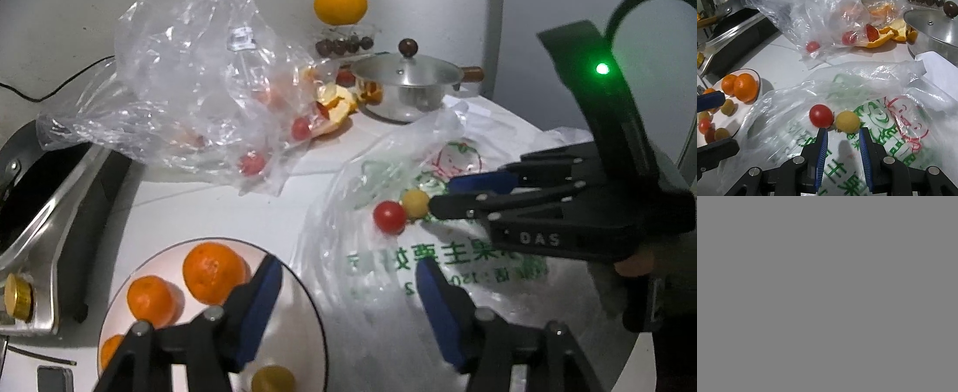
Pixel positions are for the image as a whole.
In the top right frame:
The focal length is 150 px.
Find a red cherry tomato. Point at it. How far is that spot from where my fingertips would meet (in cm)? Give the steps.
Where the fingertips would meet: at (844, 133), depth ≈ 12.9 cm
Red cherry tomato: at (821, 116), depth ≈ 15.6 cm
Ahead = object depth - fingertip depth = 15.6 - 12.9 = 2.7 cm
Right of the fingertips ≈ -2.4 cm
Down from the fingertips ≈ -1.1 cm
Straight-line distance = √(ahead² + right² + down²) = √(2.7² + (-2.4)² + (-1.1)²) = 3.8 cm
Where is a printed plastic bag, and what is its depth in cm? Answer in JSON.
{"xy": [894, 133], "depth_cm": 15.4}
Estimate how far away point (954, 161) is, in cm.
9.7
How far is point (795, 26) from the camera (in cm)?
25.7
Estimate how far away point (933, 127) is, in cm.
12.0
